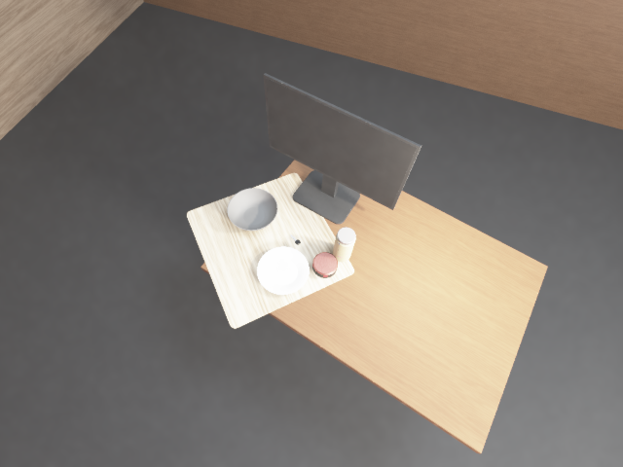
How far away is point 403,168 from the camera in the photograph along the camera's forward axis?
106.1cm

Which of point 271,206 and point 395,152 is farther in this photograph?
point 271,206

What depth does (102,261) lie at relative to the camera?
2242 mm

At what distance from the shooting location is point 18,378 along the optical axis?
6.270ft

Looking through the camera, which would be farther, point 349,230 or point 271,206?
point 271,206

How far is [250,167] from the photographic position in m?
2.627

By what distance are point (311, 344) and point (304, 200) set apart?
1.000m

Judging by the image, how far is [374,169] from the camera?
1.133m

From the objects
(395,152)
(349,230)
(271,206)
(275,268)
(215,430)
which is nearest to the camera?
(395,152)

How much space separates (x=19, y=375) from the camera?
192.0 centimetres

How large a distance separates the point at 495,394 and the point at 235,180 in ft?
6.600

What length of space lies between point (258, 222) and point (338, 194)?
0.320m

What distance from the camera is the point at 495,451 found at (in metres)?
1.840

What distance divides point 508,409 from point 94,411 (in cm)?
212.1

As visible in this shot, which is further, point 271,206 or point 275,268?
point 271,206

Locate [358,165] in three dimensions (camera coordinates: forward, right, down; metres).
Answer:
(1.159, 0.148, -0.212)

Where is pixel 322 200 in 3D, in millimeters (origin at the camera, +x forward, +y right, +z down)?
(1387, 42, -122)

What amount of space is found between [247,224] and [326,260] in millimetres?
319

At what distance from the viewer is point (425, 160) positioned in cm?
272.6

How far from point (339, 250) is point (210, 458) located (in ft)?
4.294

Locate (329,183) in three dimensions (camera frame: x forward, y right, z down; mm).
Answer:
(1337, 65, -181)

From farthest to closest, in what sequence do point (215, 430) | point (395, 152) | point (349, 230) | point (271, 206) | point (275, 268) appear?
point (215, 430) → point (271, 206) → point (275, 268) → point (349, 230) → point (395, 152)

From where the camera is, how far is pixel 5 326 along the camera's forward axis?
203.5 cm
